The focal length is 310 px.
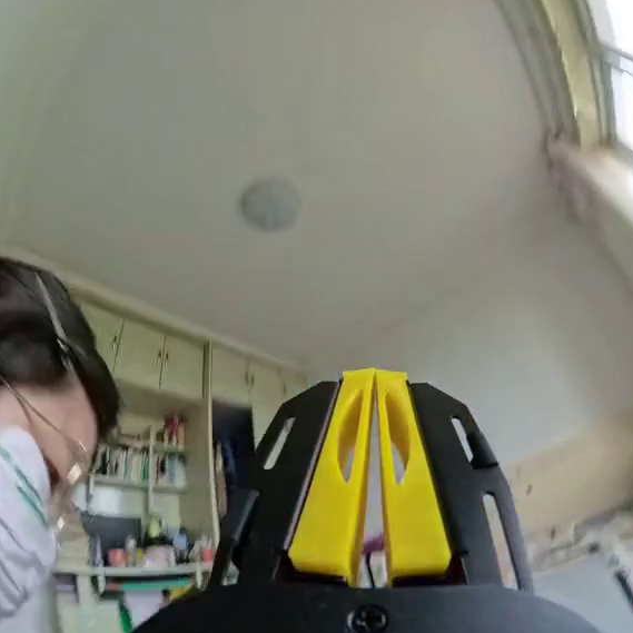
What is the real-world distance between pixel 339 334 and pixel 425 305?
157.4 cm

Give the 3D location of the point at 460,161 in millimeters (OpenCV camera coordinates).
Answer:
(1731, -2067, 3582)

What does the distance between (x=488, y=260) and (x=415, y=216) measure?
5.126ft

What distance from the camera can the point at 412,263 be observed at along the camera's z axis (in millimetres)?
4662

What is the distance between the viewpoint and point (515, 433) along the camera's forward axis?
10.463 ft

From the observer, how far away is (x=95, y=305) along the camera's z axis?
411.2 cm

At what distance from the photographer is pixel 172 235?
12.741ft

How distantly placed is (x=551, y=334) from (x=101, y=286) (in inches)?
248.61

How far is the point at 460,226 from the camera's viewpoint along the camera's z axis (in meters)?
4.256

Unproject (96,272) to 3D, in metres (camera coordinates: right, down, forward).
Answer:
(-3.122, -0.768, 3.946)

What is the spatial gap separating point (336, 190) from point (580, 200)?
3095 mm

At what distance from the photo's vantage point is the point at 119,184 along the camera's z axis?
3260 mm

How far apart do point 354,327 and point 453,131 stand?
342.9 cm

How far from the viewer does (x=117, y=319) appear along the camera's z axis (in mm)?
4254

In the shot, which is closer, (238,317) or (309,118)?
(309,118)

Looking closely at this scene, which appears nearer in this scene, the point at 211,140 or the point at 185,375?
the point at 211,140

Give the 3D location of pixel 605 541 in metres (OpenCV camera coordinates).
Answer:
(2.403, 1.756, 1.382)

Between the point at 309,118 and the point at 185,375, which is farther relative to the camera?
the point at 185,375

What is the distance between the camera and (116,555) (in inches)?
98.28

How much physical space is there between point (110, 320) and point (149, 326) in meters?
0.617

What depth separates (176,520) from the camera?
3689 mm
